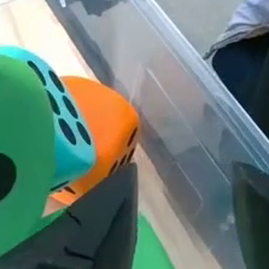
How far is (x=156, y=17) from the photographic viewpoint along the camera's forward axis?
0.842 feet

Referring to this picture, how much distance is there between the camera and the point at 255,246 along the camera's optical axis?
90 millimetres

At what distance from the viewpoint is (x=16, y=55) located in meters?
0.220

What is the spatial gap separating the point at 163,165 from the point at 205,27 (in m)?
1.201

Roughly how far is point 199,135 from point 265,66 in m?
0.552

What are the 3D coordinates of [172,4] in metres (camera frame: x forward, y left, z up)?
(1.485, -0.147, 0.507)

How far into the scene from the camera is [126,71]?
1.067ft

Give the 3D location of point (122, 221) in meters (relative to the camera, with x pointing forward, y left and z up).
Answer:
(0.079, 0.002, -0.017)

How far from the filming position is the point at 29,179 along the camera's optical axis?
0.453 ft

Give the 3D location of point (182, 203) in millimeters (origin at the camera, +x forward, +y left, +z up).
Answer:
(338, -42, -58)

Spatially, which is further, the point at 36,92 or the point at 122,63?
the point at 122,63

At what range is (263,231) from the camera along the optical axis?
8.4 cm

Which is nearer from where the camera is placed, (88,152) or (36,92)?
(36,92)

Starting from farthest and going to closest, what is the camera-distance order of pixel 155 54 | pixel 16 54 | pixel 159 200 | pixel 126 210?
pixel 159 200, pixel 155 54, pixel 16 54, pixel 126 210

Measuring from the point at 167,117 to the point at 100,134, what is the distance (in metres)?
0.051

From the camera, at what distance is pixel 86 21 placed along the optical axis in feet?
0.990

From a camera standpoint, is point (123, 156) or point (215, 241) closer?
point (123, 156)

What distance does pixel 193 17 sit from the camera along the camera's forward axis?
145.3cm

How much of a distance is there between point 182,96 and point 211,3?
53.60 inches

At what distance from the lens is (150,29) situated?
26.7 centimetres

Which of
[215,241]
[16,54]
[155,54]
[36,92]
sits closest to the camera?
[36,92]

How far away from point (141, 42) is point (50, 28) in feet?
0.626

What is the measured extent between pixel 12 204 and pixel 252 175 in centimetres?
8.1
